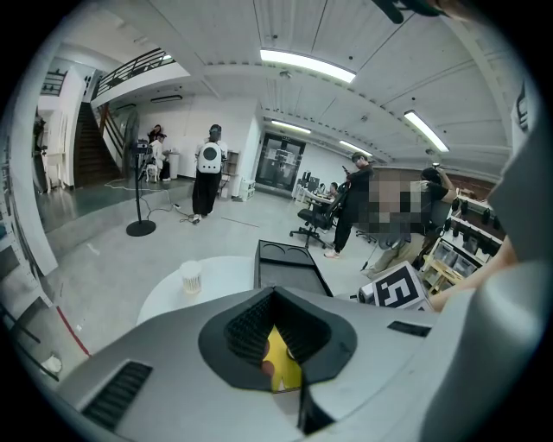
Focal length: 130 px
* **distance from camera to point (389, 147):** 301 centimetres
* **distance from camera to point (379, 167):** 403 centimetres
* **distance from camera to point (181, 125):** 281 centimetres
* **distance from camera to point (212, 244):** 157 centimetres
* **distance from camera to point (233, 181):** 337 centimetres
* **distance from camera to point (205, 195):** 205 centimetres
